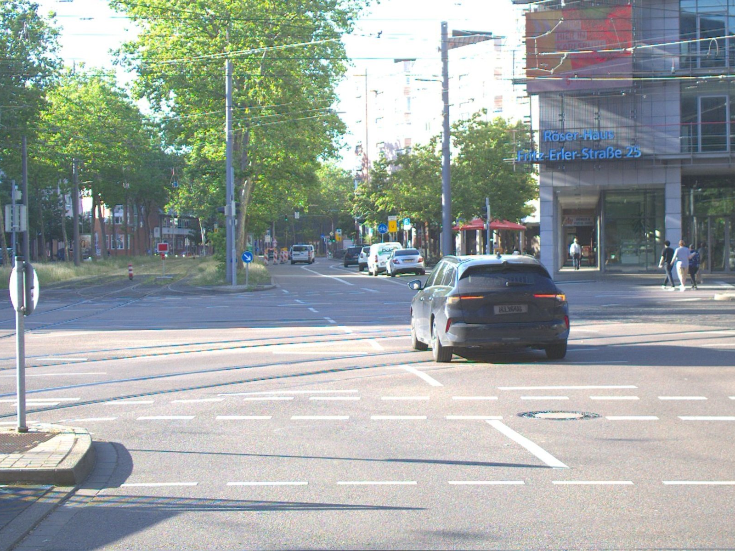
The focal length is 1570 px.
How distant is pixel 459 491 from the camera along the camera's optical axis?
33.1 feet

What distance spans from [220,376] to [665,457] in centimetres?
863

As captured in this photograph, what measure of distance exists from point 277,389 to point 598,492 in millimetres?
7766

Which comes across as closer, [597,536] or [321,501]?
[597,536]

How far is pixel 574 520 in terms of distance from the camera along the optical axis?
9.02 m

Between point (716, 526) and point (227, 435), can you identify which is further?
point (227, 435)

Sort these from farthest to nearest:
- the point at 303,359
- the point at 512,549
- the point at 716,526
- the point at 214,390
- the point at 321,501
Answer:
1. the point at 303,359
2. the point at 214,390
3. the point at 321,501
4. the point at 716,526
5. the point at 512,549

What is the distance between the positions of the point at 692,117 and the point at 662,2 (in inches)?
187

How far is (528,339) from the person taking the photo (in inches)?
784

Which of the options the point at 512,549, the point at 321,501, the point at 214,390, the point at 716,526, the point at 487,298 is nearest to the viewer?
the point at 512,549

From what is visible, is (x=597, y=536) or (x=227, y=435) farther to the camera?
(x=227, y=435)

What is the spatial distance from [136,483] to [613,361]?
1129 cm

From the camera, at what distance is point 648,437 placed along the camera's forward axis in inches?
510

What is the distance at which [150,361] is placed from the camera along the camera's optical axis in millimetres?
21523

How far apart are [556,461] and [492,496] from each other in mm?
1684

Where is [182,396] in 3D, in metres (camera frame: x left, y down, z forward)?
(1.98, 1.29, 16.91)

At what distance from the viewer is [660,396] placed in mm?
16251

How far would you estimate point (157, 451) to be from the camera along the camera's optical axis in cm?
1204

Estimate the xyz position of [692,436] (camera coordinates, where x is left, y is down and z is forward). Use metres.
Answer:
(-2.68, 1.32, 12.96)

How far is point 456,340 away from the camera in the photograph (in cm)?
2051

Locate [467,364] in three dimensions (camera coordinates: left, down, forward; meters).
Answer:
(-1.30, 1.16, 20.50)

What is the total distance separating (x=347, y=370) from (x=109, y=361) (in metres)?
3.69

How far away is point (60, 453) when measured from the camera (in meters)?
10.9
